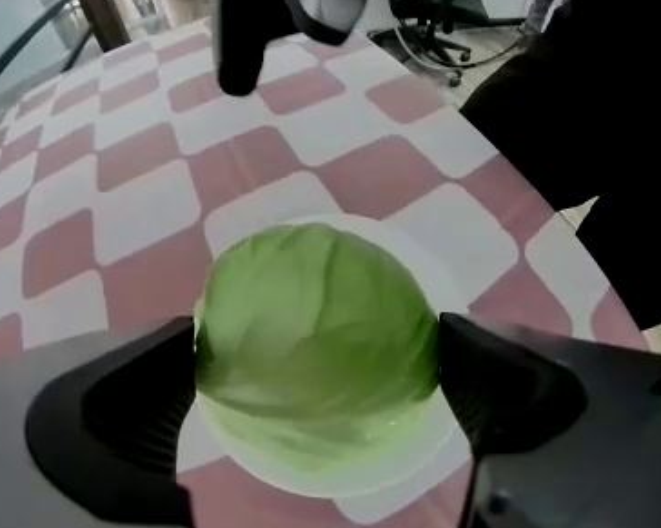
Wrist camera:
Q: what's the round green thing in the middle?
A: It's a head of cabbage.
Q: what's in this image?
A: A wrist or gripper camera view of two dark gripper fingers on either side of a green cabbage on a white plate, on a table with a red and white checkered cloth.
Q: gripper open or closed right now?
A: Open, around the cabbage
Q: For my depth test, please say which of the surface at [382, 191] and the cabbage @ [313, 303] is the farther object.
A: the surface at [382, 191]
